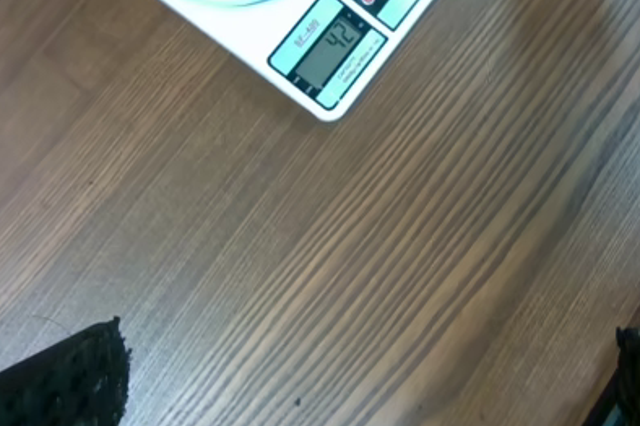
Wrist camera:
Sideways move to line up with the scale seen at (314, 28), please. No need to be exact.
left: 5cm
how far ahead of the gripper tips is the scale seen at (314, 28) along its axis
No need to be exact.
29cm
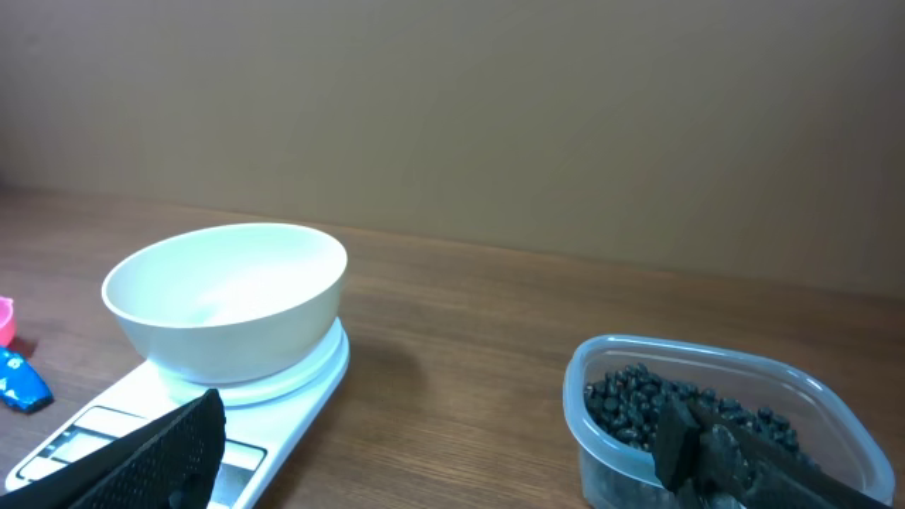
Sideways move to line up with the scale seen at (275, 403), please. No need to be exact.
left: 12cm
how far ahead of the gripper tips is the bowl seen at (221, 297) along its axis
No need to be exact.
28cm
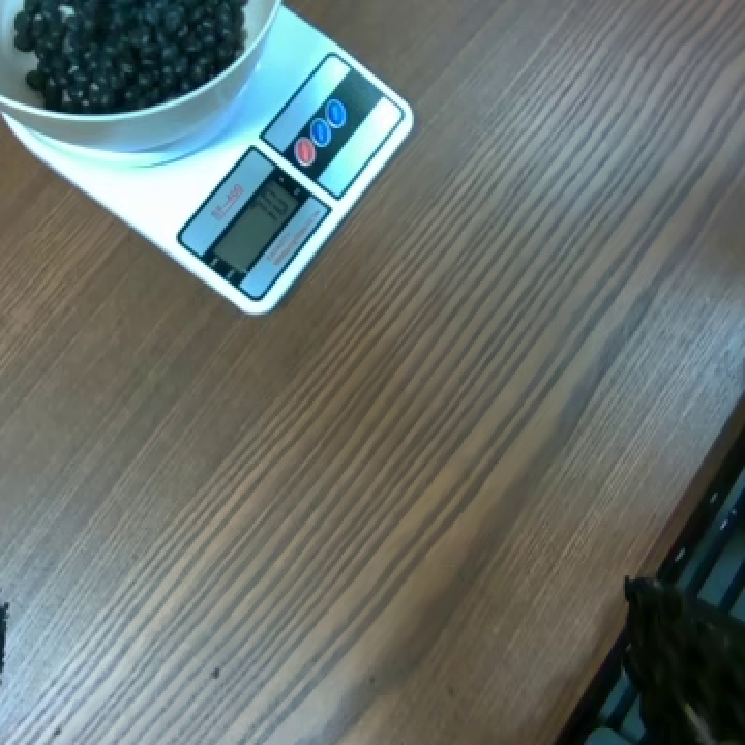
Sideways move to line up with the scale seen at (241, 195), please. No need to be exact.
left: 5cm
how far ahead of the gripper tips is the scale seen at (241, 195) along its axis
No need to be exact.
29cm
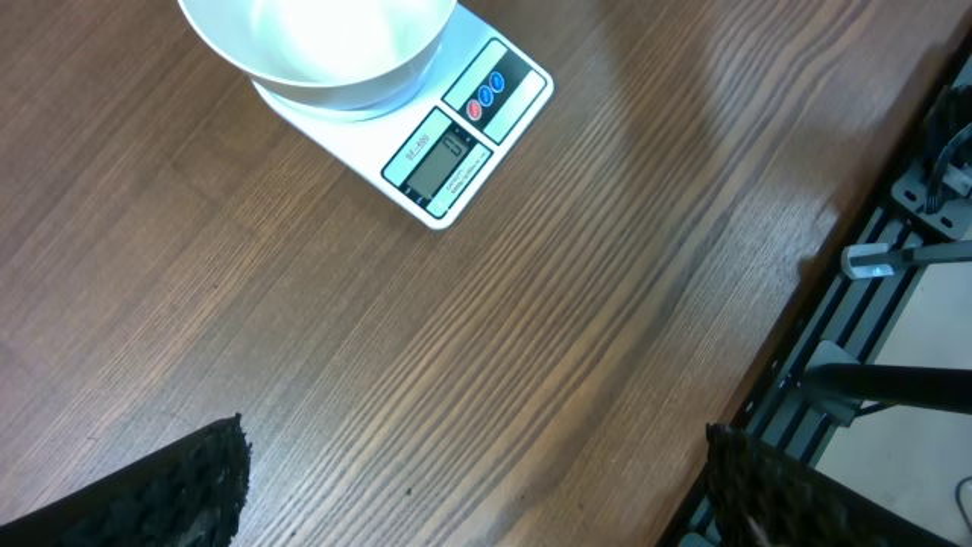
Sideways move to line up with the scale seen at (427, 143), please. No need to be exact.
left: 4cm
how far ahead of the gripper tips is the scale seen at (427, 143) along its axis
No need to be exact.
29cm
